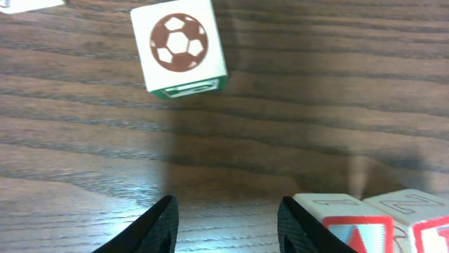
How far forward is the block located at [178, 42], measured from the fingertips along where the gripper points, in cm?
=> 1.6 centimetres
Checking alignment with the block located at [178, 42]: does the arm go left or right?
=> Left
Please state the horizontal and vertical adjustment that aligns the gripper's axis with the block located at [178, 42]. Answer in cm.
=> Left by 1.6 centimetres, then up by 6.3 centimetres
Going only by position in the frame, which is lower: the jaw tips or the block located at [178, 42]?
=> The jaw tips
